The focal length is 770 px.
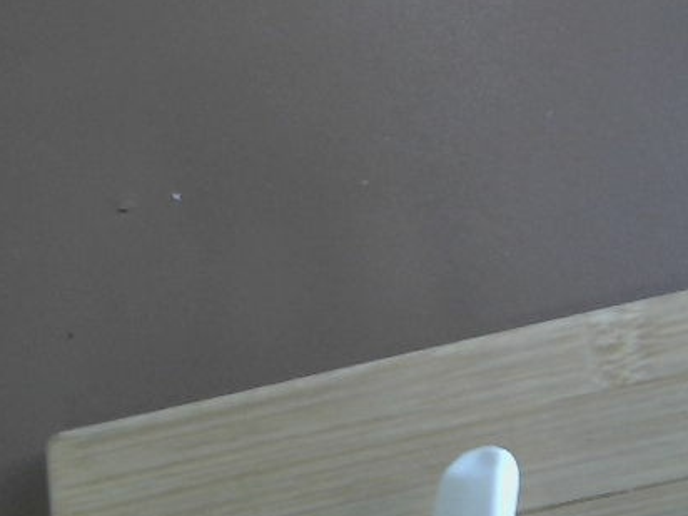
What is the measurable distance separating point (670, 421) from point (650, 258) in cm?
4.8

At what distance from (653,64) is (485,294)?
0.084 m

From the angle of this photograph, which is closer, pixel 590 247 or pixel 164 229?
pixel 590 247

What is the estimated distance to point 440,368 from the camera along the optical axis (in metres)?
0.185

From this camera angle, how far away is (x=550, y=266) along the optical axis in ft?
0.673

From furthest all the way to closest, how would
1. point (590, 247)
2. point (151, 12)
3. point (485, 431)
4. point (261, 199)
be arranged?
1. point (151, 12)
2. point (261, 199)
3. point (590, 247)
4. point (485, 431)

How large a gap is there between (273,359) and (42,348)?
0.219 feet

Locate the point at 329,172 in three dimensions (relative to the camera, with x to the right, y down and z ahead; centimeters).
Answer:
(-0.4, -2.5, 22.5)

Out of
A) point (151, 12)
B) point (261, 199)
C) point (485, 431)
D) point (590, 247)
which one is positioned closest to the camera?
point (485, 431)

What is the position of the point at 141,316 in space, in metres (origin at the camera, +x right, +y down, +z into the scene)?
(-0.057, 0.016, 0.222)

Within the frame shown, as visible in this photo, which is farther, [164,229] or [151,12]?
[151,12]

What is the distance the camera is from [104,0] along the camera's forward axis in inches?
10.09

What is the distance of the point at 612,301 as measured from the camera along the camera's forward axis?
19.9 cm

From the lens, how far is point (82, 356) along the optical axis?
22.1cm

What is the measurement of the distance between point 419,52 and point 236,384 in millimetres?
111

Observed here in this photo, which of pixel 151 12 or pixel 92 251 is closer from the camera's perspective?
pixel 92 251

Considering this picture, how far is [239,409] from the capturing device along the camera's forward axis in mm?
191

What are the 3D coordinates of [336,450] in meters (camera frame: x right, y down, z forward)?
(-0.002, 0.045, 0.183)

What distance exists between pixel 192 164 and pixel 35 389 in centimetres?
7.7

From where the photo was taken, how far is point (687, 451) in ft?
0.555

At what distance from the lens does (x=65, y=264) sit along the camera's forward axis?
230 mm

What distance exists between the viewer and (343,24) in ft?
0.783

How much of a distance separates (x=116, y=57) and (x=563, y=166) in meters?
0.143
